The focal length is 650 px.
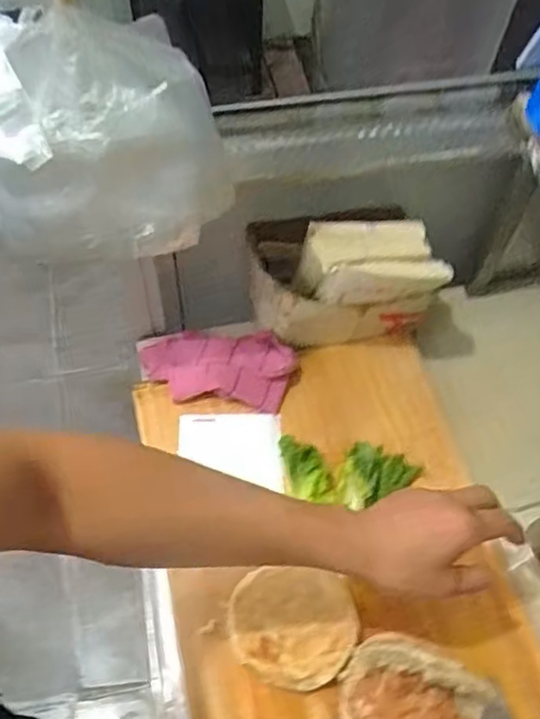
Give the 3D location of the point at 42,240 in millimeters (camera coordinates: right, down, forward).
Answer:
(-197, -102, 559)

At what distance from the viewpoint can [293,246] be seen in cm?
78.1

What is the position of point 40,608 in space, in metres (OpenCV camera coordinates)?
(-0.517, 0.561, 1.382)

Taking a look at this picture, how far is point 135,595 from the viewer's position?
4.591 ft

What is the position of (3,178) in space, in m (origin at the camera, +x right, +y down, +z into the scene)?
(-0.209, -0.141, 0.510)

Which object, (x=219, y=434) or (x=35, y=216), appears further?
(x=219, y=434)

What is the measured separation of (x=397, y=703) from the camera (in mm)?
562

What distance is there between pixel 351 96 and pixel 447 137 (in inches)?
4.18

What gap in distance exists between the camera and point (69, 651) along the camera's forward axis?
1.34 m

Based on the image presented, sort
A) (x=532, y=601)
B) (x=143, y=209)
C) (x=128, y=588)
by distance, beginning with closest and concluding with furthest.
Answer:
(x=143, y=209) < (x=532, y=601) < (x=128, y=588)

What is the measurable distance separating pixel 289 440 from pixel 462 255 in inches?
12.21

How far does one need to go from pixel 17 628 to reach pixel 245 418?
0.99 m

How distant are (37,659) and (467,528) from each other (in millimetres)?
1200

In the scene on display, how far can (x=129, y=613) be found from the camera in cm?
138.2

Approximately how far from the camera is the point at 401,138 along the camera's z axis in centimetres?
67.7

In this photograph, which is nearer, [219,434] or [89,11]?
[89,11]

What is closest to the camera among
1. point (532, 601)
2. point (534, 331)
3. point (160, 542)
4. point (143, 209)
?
point (160, 542)

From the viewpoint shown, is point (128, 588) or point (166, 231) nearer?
point (166, 231)

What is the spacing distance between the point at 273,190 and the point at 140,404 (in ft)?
0.90

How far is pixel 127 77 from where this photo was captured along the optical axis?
464 millimetres

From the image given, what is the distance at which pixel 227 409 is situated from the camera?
71.8 centimetres

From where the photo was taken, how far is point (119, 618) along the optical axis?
1.38 meters

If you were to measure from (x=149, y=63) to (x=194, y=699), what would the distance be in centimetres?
52.3
